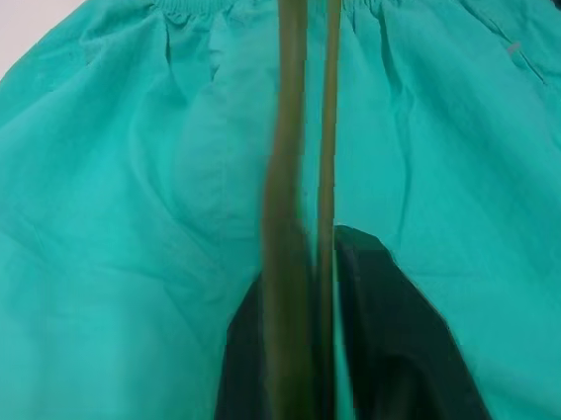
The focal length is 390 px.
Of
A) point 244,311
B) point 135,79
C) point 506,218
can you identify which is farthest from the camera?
point 135,79

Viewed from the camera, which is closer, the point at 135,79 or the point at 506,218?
the point at 506,218

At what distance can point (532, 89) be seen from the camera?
0.550 ft

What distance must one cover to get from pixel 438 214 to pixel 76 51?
0.195m

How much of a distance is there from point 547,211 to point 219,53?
0.154 metres

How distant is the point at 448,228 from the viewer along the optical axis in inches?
5.55

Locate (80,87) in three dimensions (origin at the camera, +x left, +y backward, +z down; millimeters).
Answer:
(94, -184, -58)

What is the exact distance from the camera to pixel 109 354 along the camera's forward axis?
0.136 metres

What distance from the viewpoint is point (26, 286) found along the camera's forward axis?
0.484ft

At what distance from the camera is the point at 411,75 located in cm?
18.0

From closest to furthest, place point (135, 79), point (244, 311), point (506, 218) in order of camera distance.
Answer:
point (244, 311) < point (506, 218) < point (135, 79)

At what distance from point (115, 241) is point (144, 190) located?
0.91 inches

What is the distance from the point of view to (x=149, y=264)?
5.75 inches

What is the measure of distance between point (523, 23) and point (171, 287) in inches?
7.95

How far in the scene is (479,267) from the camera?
135mm

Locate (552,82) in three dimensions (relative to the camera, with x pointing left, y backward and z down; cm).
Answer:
(-12.1, -16.9, -5.7)

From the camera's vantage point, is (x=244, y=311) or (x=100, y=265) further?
(x=100, y=265)

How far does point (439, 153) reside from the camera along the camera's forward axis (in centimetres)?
15.8

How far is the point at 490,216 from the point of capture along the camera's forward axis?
14.2 cm

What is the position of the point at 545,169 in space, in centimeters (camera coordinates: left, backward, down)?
(-9.9, -14.3, -1.5)

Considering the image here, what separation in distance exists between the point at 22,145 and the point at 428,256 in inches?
6.52

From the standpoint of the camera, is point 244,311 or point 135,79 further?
point 135,79

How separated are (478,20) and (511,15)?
0.016 meters
